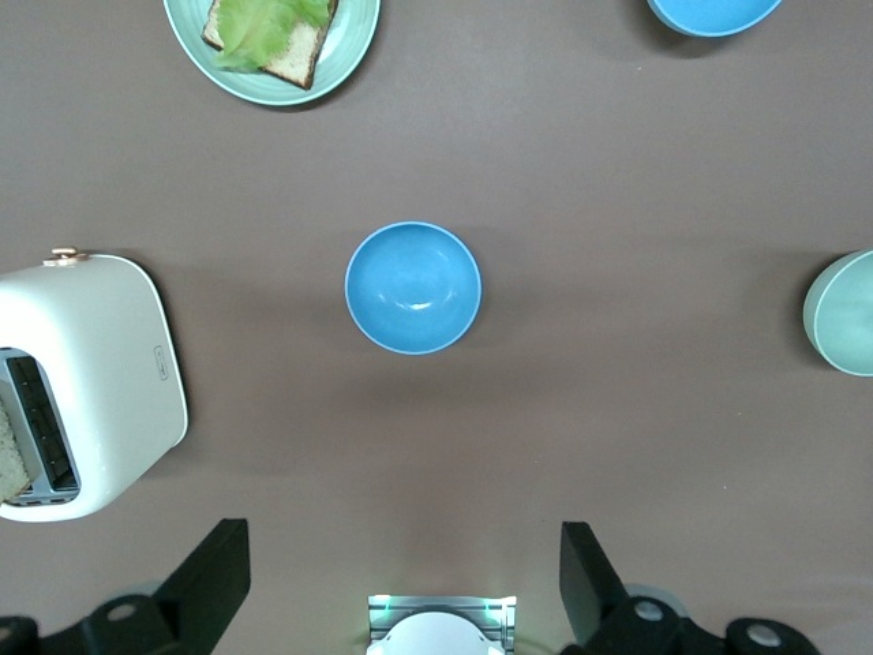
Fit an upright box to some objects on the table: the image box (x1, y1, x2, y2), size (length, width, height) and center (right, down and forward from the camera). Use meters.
- blue bowl: [345, 221, 482, 355]; [0.132, 0.130, 0.036]; [-0.023, -0.042, 0.550] m

